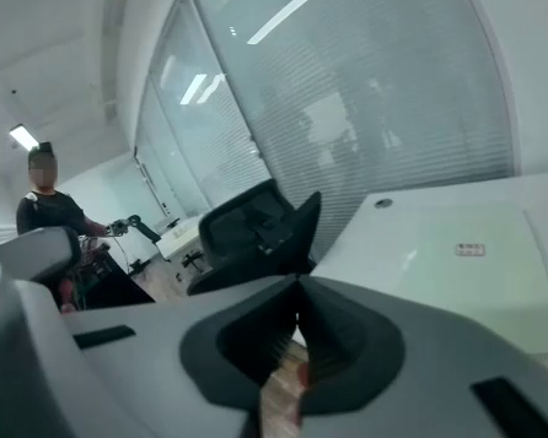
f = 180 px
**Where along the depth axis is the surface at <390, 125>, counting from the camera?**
around 19.9 inches

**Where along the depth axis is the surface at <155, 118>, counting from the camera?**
around 68.9 inches

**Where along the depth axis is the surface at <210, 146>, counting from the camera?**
around 50.2 inches

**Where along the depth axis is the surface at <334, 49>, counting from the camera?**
around 18.0 inches

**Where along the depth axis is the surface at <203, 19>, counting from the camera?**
around 26.9 inches

